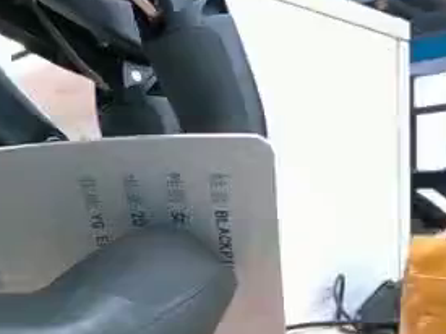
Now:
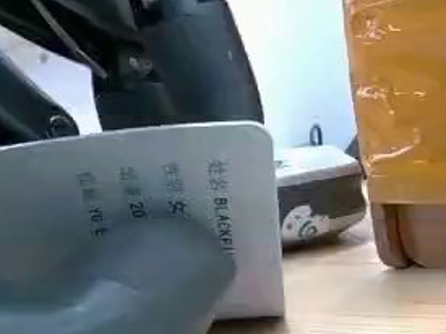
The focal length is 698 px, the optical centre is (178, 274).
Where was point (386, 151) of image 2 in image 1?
out of view
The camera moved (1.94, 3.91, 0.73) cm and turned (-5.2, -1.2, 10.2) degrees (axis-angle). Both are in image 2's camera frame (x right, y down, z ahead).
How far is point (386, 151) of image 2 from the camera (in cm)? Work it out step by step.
Match in image 1: out of view, so can't triangulate
Estimated depth: about 15.4 cm
